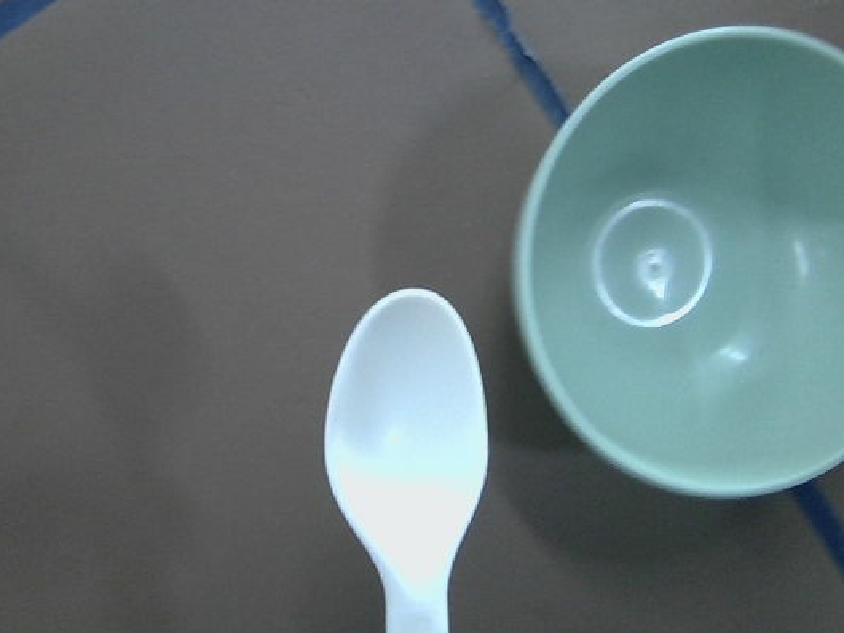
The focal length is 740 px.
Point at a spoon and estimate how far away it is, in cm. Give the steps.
Position in the image: (406, 455)
Edges: (329, 482), (485, 482)
Apparent span = 485 − 329 = 156 px
True span ≈ 3.2 cm
Distance from the camera = focal length × true span ÷ apparent span = 740 × 3.2 ÷ 156 = 15.2 cm
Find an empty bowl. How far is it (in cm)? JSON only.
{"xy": [709, 263], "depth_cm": 26.6}
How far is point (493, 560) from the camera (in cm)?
26.6
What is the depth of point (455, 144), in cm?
26.3
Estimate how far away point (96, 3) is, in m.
0.250
